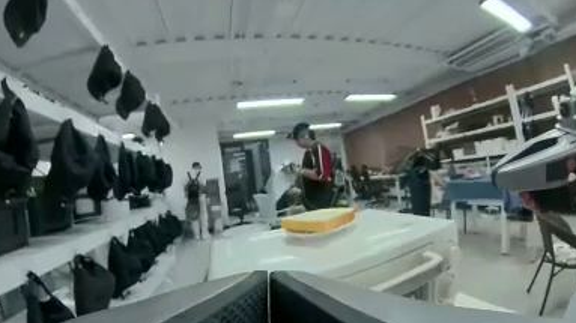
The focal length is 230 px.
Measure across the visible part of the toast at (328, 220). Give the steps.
Actual span ≈ 15.0 cm
Opposite edges: (281, 227), (356, 217)
Span in the image = √((356 − 281)² + (227 − 217)²) = 76 px
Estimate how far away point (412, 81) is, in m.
4.619
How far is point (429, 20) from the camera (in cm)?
249.7
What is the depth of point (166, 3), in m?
1.955
